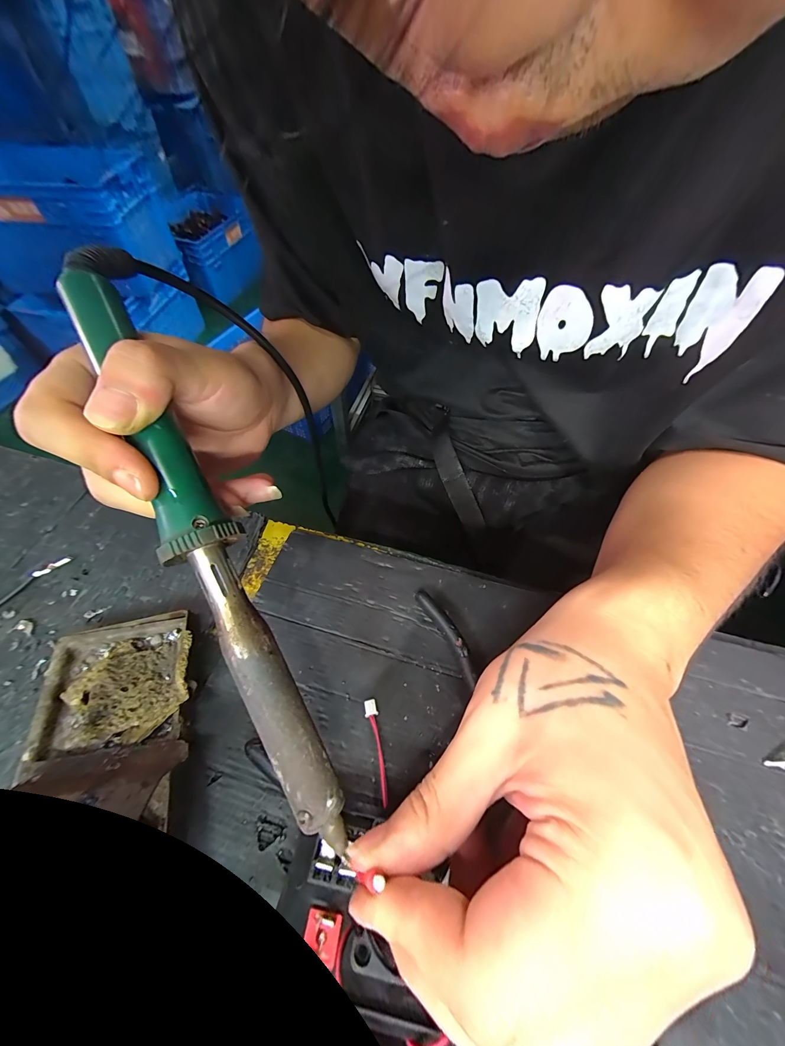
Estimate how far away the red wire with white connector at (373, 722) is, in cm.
17.8
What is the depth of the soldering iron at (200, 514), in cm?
13.6
